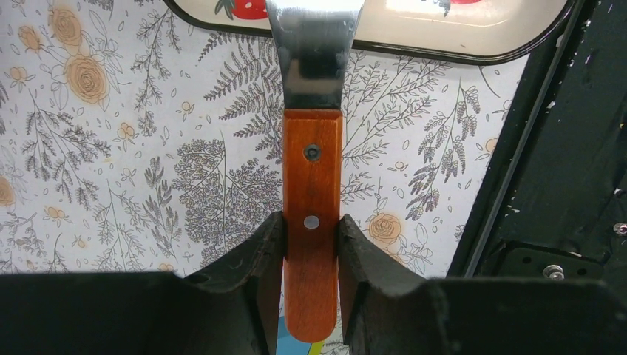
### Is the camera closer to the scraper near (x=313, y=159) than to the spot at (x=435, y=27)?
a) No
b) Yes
b

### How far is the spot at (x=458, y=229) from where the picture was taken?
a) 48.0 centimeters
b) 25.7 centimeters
b

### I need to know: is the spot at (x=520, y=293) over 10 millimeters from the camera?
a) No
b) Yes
b

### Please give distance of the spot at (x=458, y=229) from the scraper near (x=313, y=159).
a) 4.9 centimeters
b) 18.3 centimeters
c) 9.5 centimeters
b

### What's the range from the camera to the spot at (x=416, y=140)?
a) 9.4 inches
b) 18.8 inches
a

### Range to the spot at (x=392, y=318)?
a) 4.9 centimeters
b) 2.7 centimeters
a

